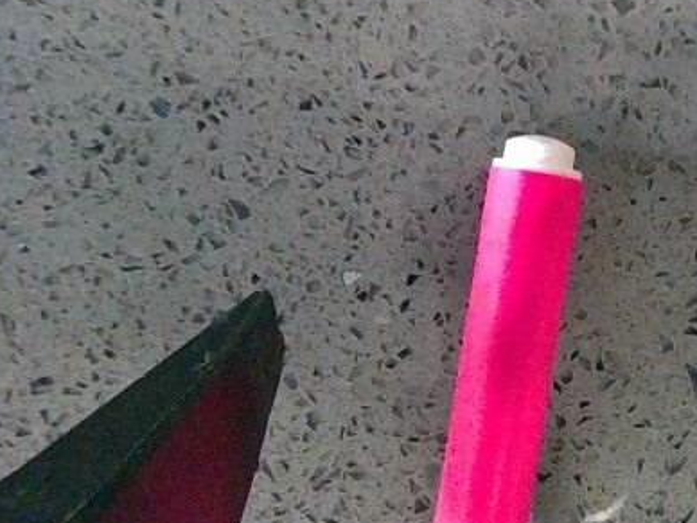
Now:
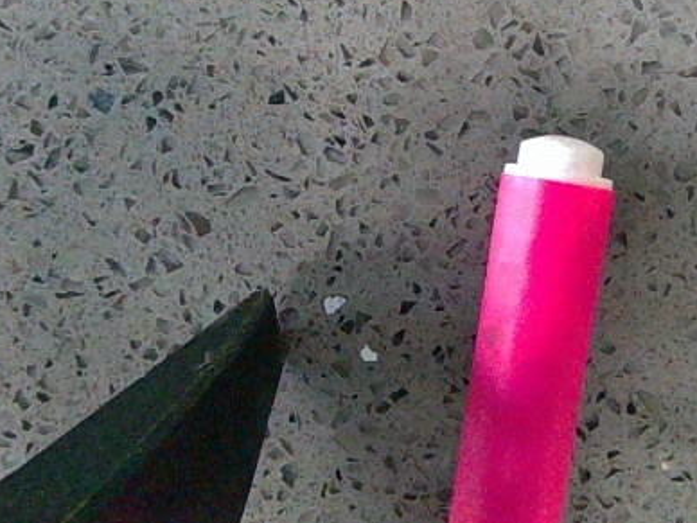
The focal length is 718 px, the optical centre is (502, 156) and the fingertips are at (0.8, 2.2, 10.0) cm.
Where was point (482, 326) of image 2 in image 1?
[472, 295]
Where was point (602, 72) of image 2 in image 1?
[576, 83]
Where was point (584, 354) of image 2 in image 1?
[558, 322]
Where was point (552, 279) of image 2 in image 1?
[530, 255]
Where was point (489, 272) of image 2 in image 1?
[479, 249]
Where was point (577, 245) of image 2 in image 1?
[552, 226]
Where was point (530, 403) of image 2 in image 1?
[510, 366]
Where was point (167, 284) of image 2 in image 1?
[213, 260]
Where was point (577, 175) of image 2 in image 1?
[550, 166]
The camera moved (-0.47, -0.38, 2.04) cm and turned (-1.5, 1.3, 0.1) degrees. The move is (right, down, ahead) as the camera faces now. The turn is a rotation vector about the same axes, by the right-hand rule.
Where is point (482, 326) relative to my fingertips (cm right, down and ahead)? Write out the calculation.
In image 1: (472, 295)
Lens distortion: small
Without the rotation = (472, 295) rotated by (1.5, -1.3, -0.1) degrees = (456, 276)
Shift in y = 276 - 326 = -50 px
Pixels from centre = 276 - 156 = 120 px
Depth = (focal length * move down - pixels from centre * move ahead) / shift = (718 * (-0.38) - 120 * 2.04) / (-50) = (-272.84 - 244.8) / (-50) = -517.64 / (-50) = 10.4 cm
Right of the camera = (x - centre x) * depth / focal length = (482 - 502) * 10.4 / 718 = -0.3 cm
Down from the camera = (y - centre y) * depth / focal length = (326 - 156) * 10.4 / 718 = 2.5 cm
From the fingertips = (right, down, depth) - fingertips = (-0.3, 2.5, 10.4) - (0.8, 2.2, 10.0) = (-1.1, 0.3, 0.4) cm
Between the fingers? yes
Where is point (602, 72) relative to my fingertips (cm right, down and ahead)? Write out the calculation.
In image 1: (576, 83)
Lens distortion: small
Without the rotation = (576, 83) rotated by (1.5, -1.3, -0.1) degrees = (560, 64)
Shift in x = 560 - 602 = -42 px
Pixels from centre = 560 - 502 = 58 px
Depth = (focal length * move right - pixels from centre * move ahead) / shift = (718 * (-0.47) - 58 * 2.04) / (-42) = (-337.46 - 118.32) / (-42) = -455.78 / (-42) = 10.9 cm
Right of the camera = (x - centre x) * depth / focal length = (602 - 502) * 10.9 / 718 = 1.5 cm
Down from the camera = (y - centre y) * depth / focal length = (72 - 156) * 10.9 / 718 = -1.3 cm
From the fingertips = (right, down, depth) - fingertips = (1.5, -1.3, 10.9) - (0.8, 2.2, 10.0) = (0.7, -3.5, 0.9) cm
Between the fingers? no
